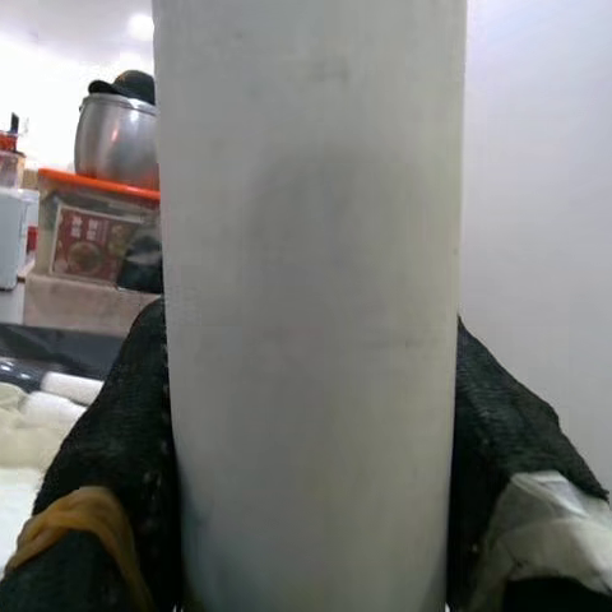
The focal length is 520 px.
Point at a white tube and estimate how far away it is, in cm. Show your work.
Position in the image: (309, 134)
Edges: (167, 306), (455, 306)
Size in the image = 455 - 167 = 288 px
True size ≈ 3.3 cm
Depth = focal length * true size / size in the image = 520 * 3.3 / 288 = 6.0 cm
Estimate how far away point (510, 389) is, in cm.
6.5
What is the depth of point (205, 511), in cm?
5.8
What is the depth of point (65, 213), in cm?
130.8
